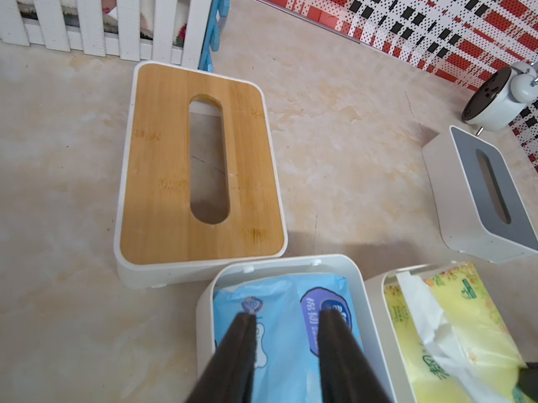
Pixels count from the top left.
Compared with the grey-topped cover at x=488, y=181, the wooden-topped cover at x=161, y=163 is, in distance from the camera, closer.
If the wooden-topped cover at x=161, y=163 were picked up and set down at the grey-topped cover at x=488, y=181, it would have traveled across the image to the right.
